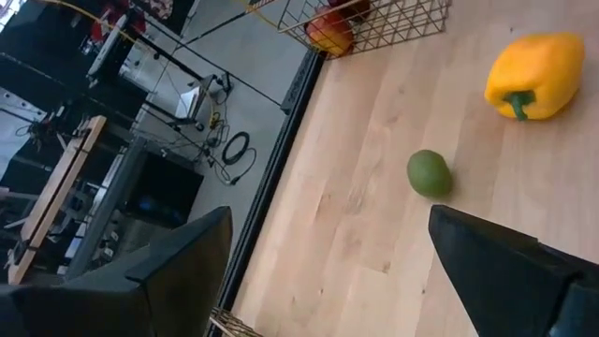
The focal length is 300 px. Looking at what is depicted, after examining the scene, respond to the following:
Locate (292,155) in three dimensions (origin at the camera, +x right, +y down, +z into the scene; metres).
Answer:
(-0.018, -0.030, 0.573)

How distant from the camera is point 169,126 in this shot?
3.15 meters

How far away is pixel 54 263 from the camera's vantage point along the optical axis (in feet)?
7.99

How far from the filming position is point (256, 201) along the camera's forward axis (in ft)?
1.82

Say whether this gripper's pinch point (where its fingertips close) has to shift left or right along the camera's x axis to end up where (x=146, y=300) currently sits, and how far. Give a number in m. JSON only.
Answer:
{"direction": "left", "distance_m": 0.041}

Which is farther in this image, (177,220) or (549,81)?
(177,220)

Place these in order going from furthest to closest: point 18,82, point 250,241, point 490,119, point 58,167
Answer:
1. point 18,82
2. point 58,167
3. point 250,241
4. point 490,119

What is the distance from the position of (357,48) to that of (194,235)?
57.8 cm

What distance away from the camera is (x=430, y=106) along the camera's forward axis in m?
0.42

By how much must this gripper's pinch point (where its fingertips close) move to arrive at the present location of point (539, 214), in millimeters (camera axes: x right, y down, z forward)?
(221, 23, 183)

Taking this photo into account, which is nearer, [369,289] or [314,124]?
[369,289]

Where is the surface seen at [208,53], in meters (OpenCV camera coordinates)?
(-1.191, -1.500, 3.837)

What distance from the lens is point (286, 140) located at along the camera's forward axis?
58.4 cm

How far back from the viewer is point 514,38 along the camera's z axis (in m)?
0.38

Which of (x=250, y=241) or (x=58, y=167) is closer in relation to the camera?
(x=250, y=241)

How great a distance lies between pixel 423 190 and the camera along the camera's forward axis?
34.6 centimetres

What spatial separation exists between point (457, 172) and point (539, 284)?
1.080ft

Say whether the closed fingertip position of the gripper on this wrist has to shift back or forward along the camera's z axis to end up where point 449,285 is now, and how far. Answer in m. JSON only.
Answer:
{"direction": "forward", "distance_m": 0.208}

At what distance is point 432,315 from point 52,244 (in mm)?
3364

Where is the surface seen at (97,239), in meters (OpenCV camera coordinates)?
(-1.571, 0.518, 2.311)

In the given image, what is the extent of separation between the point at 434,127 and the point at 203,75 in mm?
3305

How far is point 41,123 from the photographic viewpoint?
2520 millimetres

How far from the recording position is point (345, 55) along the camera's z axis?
1.951ft

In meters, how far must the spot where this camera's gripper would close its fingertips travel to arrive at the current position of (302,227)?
0.38

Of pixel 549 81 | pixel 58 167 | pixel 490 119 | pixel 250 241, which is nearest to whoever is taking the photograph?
pixel 549 81

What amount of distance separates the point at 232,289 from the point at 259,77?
2.43 meters

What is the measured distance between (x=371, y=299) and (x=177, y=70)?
3435 mm
